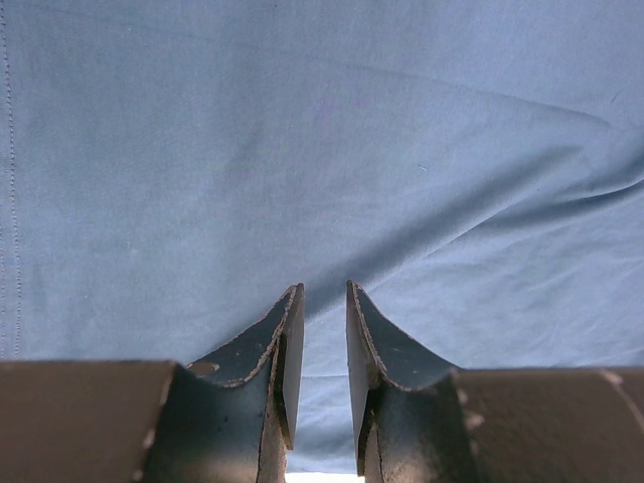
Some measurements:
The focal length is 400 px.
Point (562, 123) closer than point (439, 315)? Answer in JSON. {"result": true}
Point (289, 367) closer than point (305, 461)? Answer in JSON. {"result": true}
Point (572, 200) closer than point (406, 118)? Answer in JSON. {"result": false}
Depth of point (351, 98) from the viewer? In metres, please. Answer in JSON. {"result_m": 0.201}
